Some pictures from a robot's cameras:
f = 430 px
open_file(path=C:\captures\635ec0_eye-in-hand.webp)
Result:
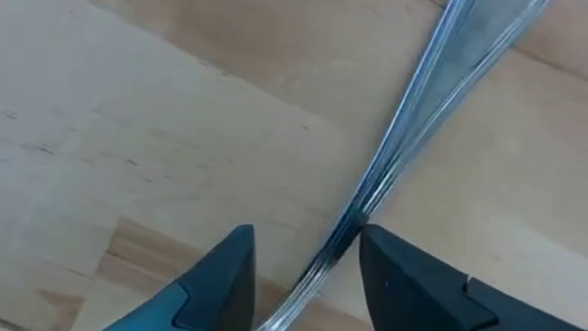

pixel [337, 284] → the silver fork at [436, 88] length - 6 centimeters
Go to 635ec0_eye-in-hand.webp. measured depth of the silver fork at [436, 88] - 11 centimeters
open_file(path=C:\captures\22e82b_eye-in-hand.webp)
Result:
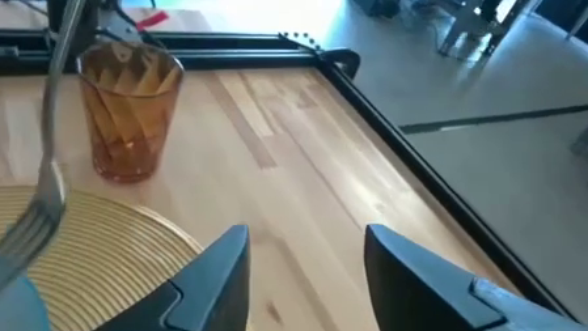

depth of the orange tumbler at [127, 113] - 35 centimeters
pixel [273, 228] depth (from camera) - 43 centimeters
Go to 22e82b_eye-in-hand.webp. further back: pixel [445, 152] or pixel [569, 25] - Pixel [569, 25]
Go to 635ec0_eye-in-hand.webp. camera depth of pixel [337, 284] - 12 centimeters
